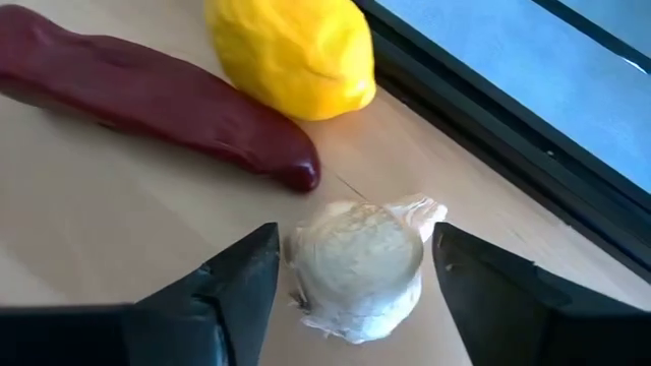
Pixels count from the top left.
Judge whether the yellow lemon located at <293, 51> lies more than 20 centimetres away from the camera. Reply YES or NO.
NO.

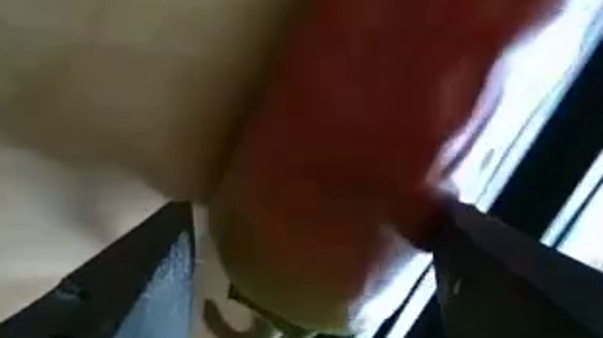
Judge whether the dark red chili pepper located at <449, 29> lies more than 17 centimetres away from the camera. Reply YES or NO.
NO.

